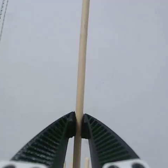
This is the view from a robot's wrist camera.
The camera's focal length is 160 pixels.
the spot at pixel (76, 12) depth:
36.3 centimetres
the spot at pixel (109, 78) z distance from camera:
33.6 centimetres
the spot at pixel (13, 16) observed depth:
40.2 centimetres
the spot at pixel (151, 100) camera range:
30.9 centimetres
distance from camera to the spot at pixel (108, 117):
32.9 centimetres
